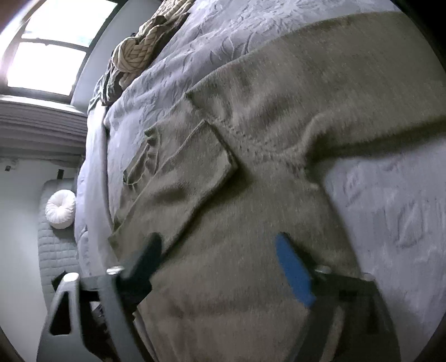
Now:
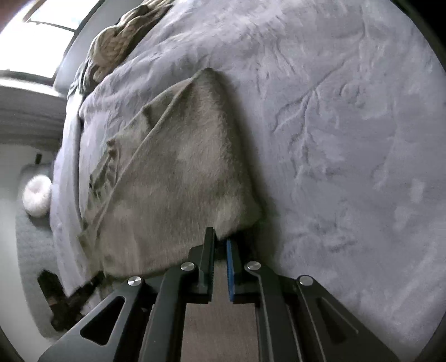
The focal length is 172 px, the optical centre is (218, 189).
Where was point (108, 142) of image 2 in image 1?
[146, 133]
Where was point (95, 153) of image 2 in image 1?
[129, 149]
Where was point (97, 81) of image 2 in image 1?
[122, 88]
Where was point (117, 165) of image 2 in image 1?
[159, 151]
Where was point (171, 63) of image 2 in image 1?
[209, 53]
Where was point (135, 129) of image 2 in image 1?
[179, 112]
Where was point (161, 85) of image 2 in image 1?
[202, 72]
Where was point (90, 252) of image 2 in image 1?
[122, 252]
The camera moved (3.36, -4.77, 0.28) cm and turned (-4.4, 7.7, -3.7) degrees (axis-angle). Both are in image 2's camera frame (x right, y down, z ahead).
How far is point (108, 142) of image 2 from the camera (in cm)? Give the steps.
In image 1: (146, 133)
Lens distortion: too large to triangulate
Depth ~ 23.8 cm
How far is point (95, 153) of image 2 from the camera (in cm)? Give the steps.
In image 1: (129, 149)
Lens distortion: too large to triangulate
Depth ~ 29.7 cm
